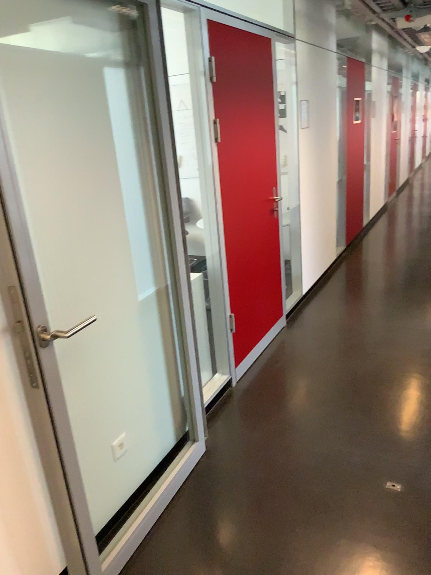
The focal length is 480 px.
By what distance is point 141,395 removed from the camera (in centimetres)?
216

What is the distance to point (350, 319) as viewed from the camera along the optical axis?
12.7ft

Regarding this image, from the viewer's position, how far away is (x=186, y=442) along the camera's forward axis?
2.39 meters

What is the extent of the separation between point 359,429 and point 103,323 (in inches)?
58.2

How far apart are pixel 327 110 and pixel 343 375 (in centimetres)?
284

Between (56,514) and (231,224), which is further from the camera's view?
(231,224)

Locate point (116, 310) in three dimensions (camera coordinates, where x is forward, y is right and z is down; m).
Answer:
(1.97, -0.40, 0.12)

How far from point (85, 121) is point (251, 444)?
1.73 m

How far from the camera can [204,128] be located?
255 cm

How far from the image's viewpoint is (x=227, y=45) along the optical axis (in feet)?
8.79

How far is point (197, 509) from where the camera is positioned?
6.81ft

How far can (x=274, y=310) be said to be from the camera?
373 centimetres

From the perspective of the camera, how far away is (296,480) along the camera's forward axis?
7.18 ft

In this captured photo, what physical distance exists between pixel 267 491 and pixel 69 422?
0.96 metres

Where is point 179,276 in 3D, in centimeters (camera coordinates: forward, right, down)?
(219, -16, -2)

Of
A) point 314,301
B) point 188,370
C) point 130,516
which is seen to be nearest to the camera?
point 130,516

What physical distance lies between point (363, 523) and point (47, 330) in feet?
4.82

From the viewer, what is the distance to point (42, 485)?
5.11 ft

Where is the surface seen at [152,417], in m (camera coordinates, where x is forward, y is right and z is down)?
(2.26, -0.29, 0.65)

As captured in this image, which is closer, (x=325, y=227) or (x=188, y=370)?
(x=188, y=370)

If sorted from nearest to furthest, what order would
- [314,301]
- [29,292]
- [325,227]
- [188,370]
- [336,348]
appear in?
[29,292], [188,370], [336,348], [314,301], [325,227]

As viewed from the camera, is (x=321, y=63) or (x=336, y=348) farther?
(x=321, y=63)

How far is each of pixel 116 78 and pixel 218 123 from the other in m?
0.94
